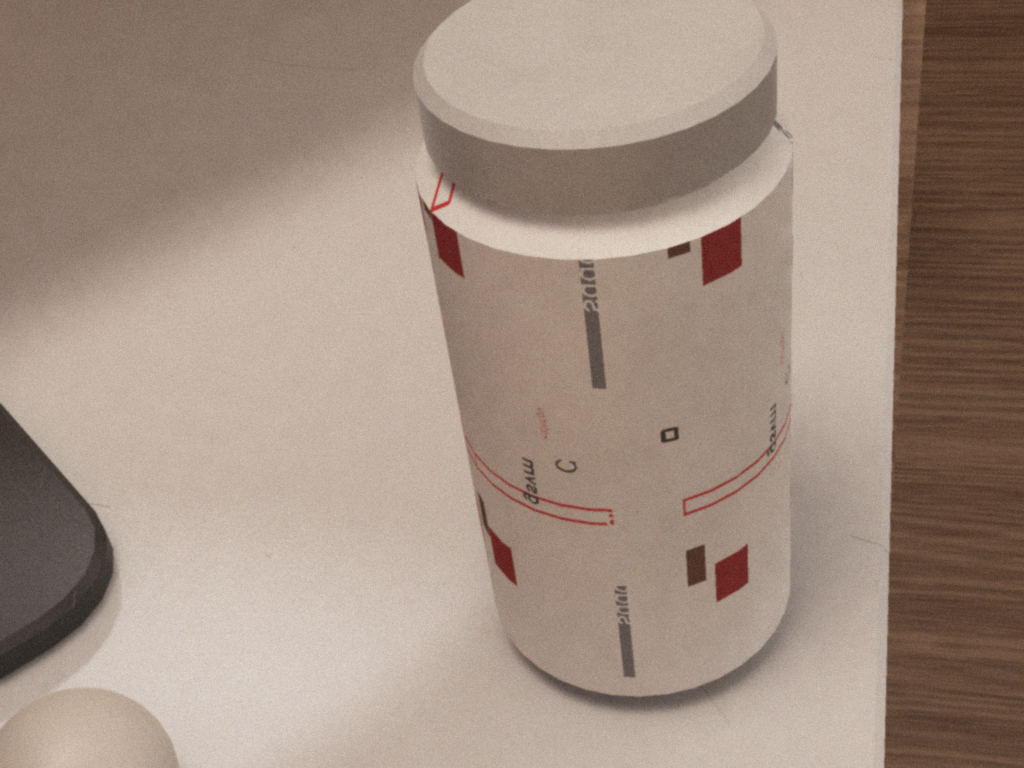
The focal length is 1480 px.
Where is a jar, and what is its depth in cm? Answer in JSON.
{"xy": [618, 324], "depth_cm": 23.4}
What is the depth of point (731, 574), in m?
0.279
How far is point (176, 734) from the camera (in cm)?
30.9
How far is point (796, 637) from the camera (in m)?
0.309
